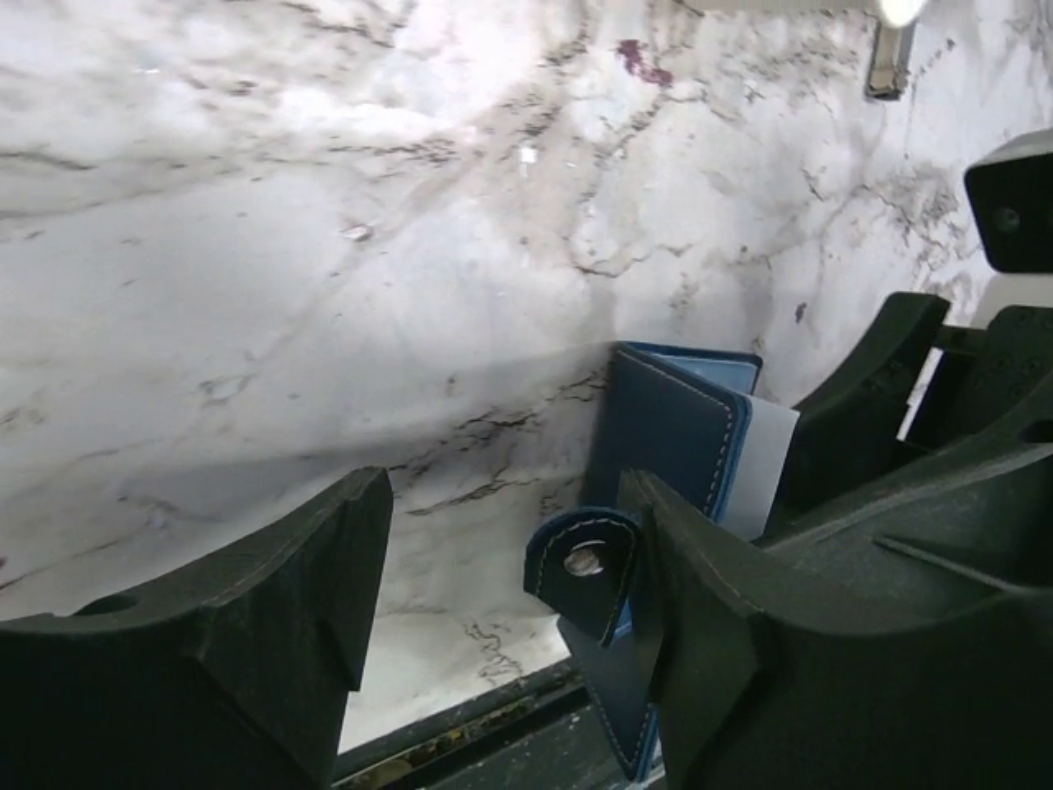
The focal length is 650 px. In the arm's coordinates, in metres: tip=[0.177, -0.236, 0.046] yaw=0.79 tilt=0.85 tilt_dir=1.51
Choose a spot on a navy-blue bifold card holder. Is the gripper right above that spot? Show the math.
Navy-blue bifold card holder: at (678, 404)
Going straight down, the gripper lands at: (502, 484)
Offset right in the picture ~ 0.062 m
Offset up in the picture ~ 0.006 m
Picture right, in the arm's axes = (cos(yaw), sin(yaw)) = (cos(0.79), sin(0.79)) = (0.704, 0.710)
Picture up, in the arm's axes = (-sin(yaw), cos(yaw)) = (-0.710, 0.704)
Move = offset right * picture right + offset up * picture up = 0.062 * (0.704, 0.710) + 0.006 * (-0.710, 0.704) = (0.039, 0.048) m
Target = tip + move = (0.177, -0.236) + (0.039, 0.048) = (0.216, -0.188) m
Length of the move = sqrt(0.039**2 + 0.048**2) = 0.062 m
Lined up (within 0.02 m)? 0.062 >= 0.02, so no
